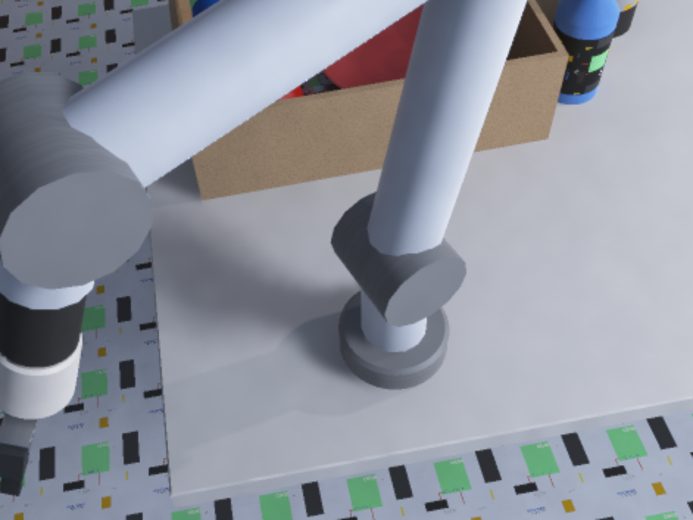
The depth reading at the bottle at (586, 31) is 0.886 metres.
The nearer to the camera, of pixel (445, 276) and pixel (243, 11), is pixel (243, 11).
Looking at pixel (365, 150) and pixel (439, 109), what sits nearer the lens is pixel (439, 109).
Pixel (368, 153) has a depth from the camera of 0.892 metres.
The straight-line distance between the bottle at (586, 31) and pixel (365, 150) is 0.268 metres.
